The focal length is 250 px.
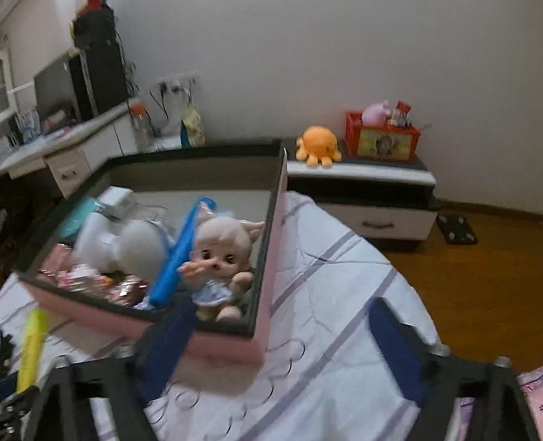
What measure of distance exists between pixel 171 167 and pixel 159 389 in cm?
30.4

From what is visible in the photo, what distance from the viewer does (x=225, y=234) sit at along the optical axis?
0.149m

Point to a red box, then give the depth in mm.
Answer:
(382,135), 968 mm

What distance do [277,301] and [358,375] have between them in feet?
0.279

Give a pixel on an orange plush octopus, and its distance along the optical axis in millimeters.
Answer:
[317, 147], 966 millimeters

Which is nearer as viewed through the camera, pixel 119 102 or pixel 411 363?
pixel 411 363

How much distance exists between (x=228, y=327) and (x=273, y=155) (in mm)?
223

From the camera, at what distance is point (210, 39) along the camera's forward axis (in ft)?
3.091

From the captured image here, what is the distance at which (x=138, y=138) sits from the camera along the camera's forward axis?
45.46 inches

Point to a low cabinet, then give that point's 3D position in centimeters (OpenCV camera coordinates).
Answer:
(366, 184), at (38.8, -15.3, 97.3)

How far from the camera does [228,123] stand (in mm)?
1223

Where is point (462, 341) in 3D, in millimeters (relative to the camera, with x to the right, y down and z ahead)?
(784, 484, 709)

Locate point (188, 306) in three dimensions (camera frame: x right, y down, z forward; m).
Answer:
(-0.035, 0.036, 0.097)

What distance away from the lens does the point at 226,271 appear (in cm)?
14.8

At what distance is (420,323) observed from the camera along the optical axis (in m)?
0.162

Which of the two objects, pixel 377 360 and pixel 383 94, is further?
pixel 383 94

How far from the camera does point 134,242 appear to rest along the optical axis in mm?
162

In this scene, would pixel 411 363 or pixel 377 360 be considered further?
pixel 377 360

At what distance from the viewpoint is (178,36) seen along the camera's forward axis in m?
0.925

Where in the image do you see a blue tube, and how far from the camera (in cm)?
(176,257), 16.2 cm

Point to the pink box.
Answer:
[275,240]

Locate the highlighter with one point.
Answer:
(32,346)

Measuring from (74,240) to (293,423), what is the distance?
0.960 feet
